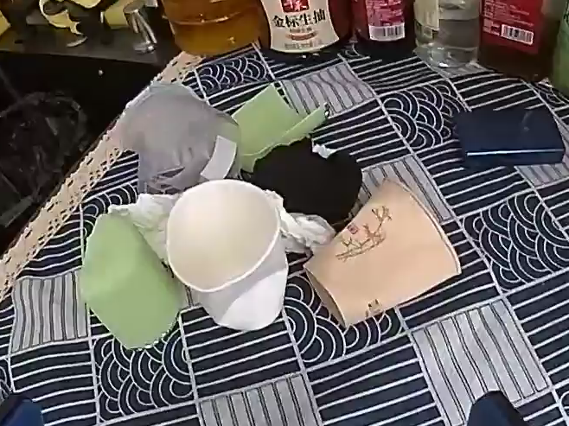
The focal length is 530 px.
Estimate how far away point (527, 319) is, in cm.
32.5
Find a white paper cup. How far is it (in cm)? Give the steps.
Position in the image: (226, 255)
Opposite edges: (168, 264), (284, 248)
Apparent span = sqrt((284 - 168)**2 + (264 - 248)**2) = 117 px
Real span ~ 6.7 cm
Depth = focal length * real span / apparent span = 530 * 6.7 / 117 = 30.4 cm
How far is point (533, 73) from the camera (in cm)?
43.7
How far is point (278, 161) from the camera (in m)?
0.378
